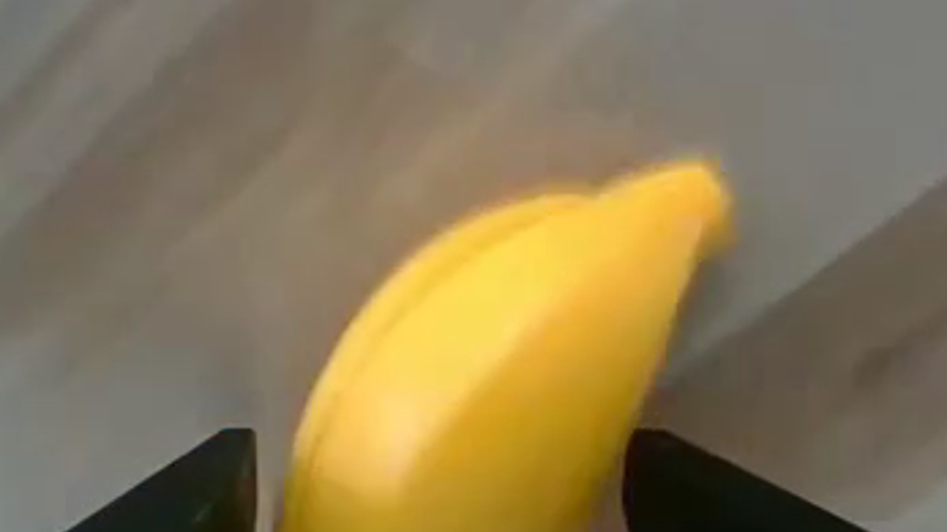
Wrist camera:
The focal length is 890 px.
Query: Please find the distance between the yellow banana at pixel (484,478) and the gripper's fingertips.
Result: 0.012 metres
